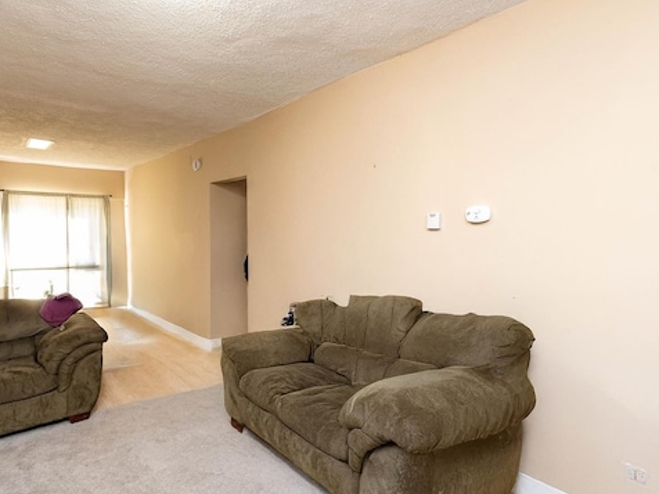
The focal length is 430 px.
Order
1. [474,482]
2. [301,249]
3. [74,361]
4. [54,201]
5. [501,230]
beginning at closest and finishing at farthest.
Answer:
[474,482] → [501,230] → [74,361] → [301,249] → [54,201]

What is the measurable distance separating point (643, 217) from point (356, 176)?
1799 mm

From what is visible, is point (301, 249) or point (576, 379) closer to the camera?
point (576, 379)

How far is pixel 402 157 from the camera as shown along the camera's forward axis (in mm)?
2941

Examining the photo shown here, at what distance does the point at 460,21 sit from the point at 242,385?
2578mm

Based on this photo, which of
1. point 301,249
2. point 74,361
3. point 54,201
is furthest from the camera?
point 54,201

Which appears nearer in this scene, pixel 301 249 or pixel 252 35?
pixel 252 35

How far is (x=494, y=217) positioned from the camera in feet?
8.09

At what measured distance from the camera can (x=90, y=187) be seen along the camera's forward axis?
7272 mm

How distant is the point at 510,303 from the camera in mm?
2416

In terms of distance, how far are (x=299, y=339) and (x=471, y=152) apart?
67.7 inches

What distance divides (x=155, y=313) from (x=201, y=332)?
5.70ft

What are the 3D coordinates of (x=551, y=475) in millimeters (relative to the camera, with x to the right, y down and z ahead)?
(1123, 1162, 2282)

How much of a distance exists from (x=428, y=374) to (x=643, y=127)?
4.70ft

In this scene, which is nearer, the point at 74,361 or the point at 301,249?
the point at 74,361

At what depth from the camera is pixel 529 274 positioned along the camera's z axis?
7.65 feet

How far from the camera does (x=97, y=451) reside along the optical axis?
270 centimetres

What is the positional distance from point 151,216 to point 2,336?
145 inches

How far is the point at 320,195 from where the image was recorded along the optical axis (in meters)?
3.61

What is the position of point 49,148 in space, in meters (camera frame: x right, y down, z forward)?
(-3.71, -1.30, 5.44)

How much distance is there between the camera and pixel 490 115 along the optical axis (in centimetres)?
247

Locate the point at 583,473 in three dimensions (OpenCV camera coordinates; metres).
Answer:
(1.21, 1.09, 2.17)

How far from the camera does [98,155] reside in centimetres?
601
